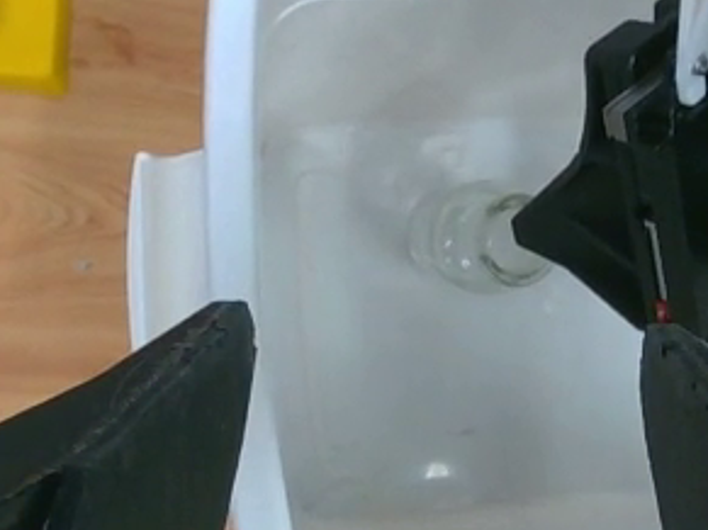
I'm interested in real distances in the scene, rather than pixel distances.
(1) How far are pixel <173, 443> and pixel <670, 151> from each other? A rough figure will do. Don't use digits.
Solution: seventeen centimetres
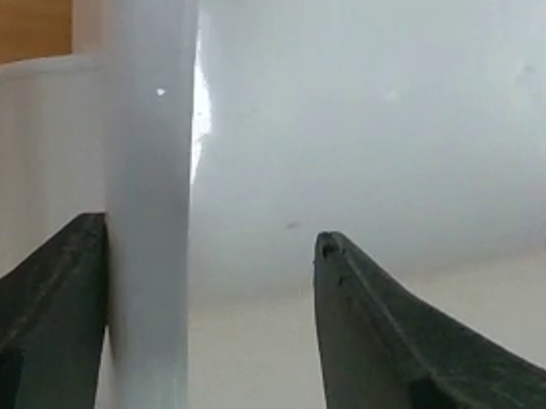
(2) How far are pixel <228, 163> and pixel <206, 232> from each other? A rough figure will do. Don't use digits.
Solution: three centimetres
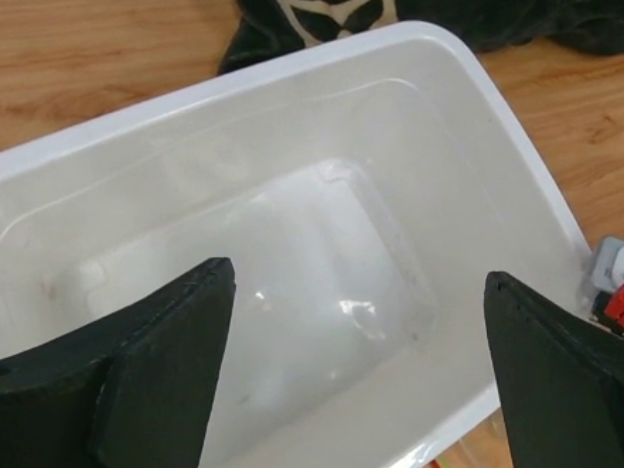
(3) How far are pixel <388, 388> and pixel <313, 454> from each other? A rough figure will do. Don't use digits.
Solution: eleven centimetres
